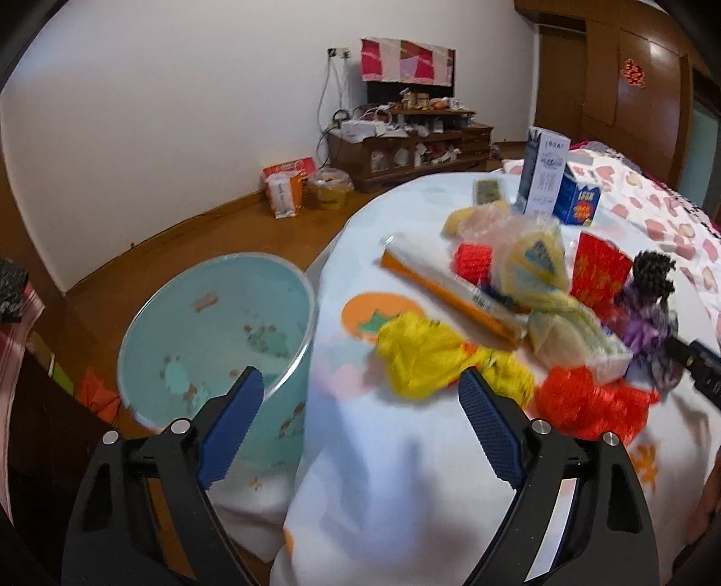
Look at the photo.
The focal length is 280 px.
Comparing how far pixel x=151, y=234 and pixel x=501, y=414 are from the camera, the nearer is pixel x=501, y=414.
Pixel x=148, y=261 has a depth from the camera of 1.44 metres.
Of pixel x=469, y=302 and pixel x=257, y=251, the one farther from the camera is pixel x=257, y=251.
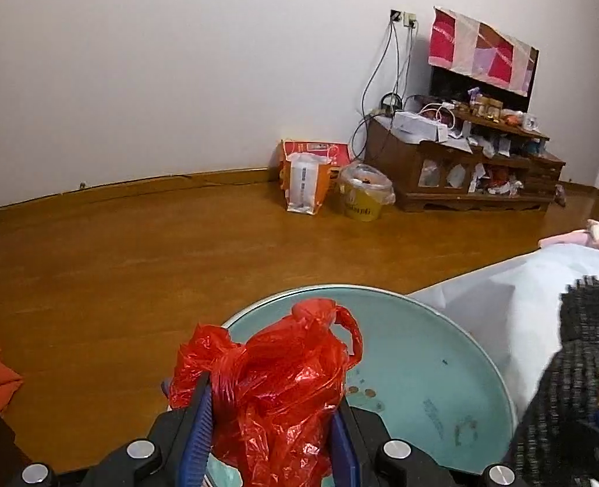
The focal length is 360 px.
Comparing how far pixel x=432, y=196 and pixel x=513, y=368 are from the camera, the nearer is pixel x=513, y=368.
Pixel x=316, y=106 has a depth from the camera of 1.89 metres.
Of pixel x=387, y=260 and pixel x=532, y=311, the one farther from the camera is pixel x=387, y=260.
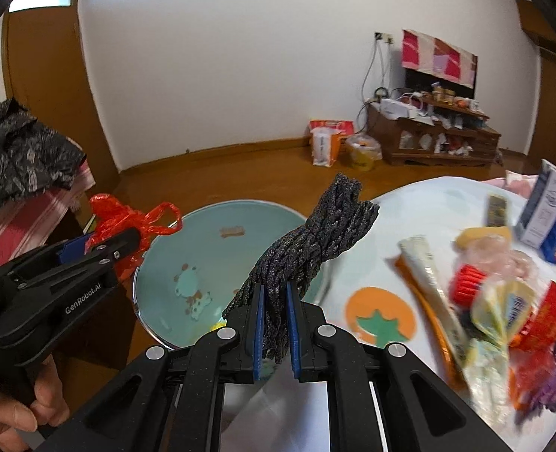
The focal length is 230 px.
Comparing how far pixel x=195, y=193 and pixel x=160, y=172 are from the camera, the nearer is pixel x=195, y=193.
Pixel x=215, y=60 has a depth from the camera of 1.41 metres.
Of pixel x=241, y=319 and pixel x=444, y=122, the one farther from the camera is pixel x=444, y=122.
